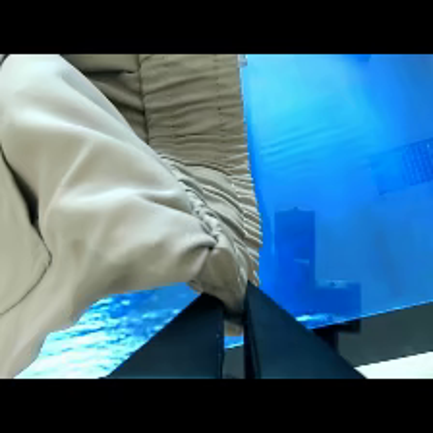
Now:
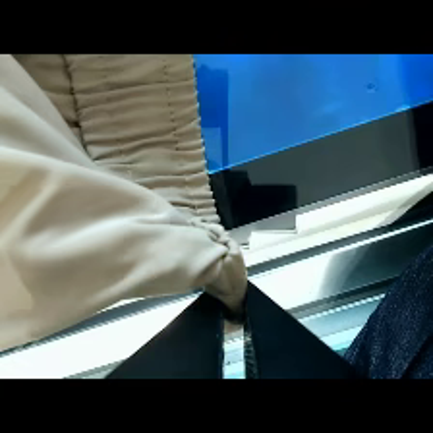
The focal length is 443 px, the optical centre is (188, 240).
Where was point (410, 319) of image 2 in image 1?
out of view
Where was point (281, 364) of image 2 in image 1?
on the gripper
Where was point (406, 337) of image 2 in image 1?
out of view
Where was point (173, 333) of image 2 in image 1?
on the gripper
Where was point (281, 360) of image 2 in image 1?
on the gripper
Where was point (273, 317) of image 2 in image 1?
on the gripper
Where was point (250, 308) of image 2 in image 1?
on the gripper
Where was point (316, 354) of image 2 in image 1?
on the gripper
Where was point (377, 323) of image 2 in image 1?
out of view
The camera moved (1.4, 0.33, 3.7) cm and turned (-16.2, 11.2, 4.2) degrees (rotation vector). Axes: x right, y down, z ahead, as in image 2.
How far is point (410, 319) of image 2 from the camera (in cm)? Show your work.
Match in image 1: out of view, so can't triangulate
Estimated depth ≈ 20.1 cm
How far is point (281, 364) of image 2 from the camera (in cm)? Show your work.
Match in image 1: it moves with the camera, so can't triangulate
Estimated depth ≈ 10.4 cm
